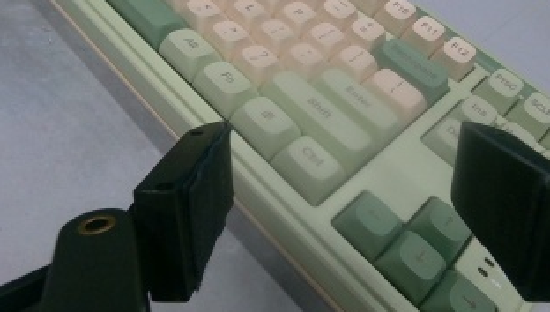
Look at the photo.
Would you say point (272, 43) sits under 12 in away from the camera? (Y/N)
Y

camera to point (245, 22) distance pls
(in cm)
17.5 cm

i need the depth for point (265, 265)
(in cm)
14.0 cm

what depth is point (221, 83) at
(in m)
0.148 m

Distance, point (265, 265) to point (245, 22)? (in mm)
107 mm

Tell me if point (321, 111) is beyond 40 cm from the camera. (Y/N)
N

